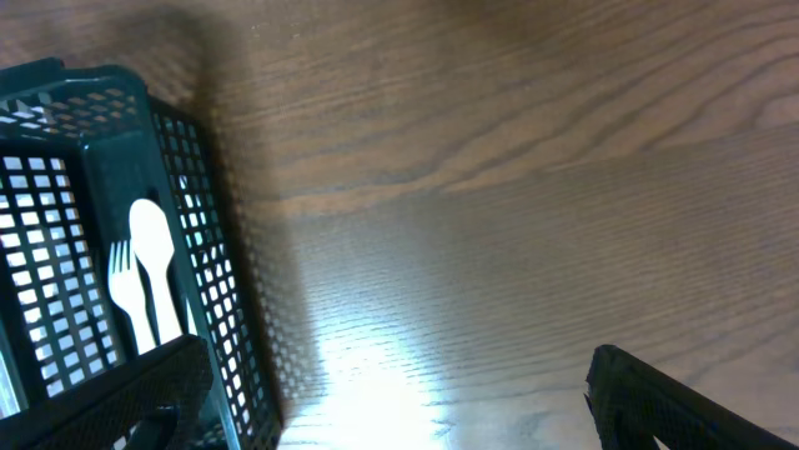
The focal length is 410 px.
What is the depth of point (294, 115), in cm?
30.0
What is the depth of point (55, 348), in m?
0.27
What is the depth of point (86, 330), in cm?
29.1
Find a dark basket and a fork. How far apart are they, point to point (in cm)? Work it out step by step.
Dark basket: at (104, 149), depth ≈ 30.7 cm
Fork: at (126, 288), depth ≈ 30.9 cm
Difference across the image ≈ 10.7 cm
Depth difference = 30.9 − 30.7 = 0.2 cm
Distance = √(difference across the image² + depth difference²) = √(10.7² + 0.2²) = 10.7 cm
